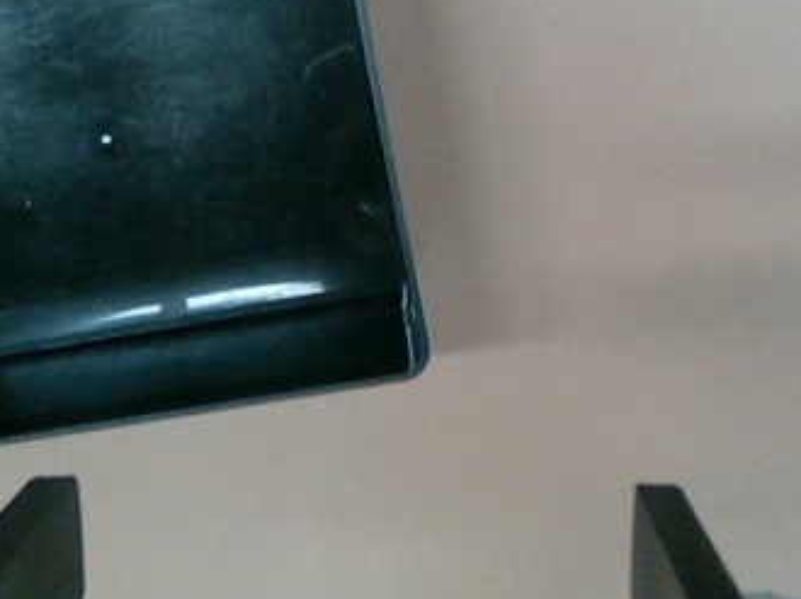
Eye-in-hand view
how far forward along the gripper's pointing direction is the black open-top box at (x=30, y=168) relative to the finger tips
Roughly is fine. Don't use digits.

thirty-five centimetres

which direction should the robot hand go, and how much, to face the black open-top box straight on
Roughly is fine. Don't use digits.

twenty centimetres to the left; two centimetres up

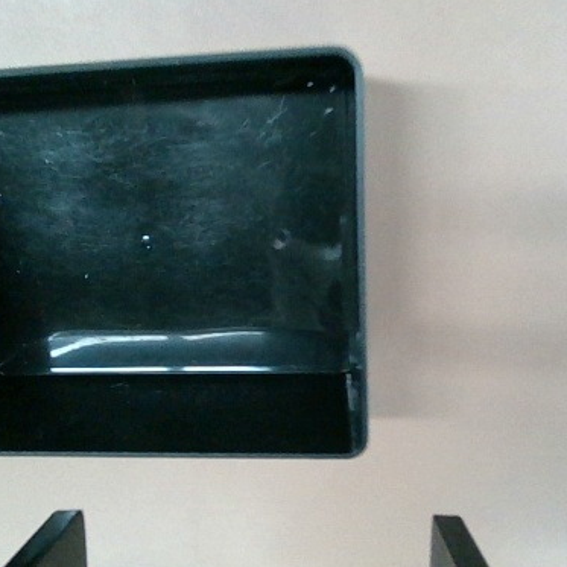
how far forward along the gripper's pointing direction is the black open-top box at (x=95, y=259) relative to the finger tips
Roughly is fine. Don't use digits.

twenty-eight centimetres

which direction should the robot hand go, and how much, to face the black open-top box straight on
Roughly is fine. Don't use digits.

fourteen centimetres to the left; seven centimetres up

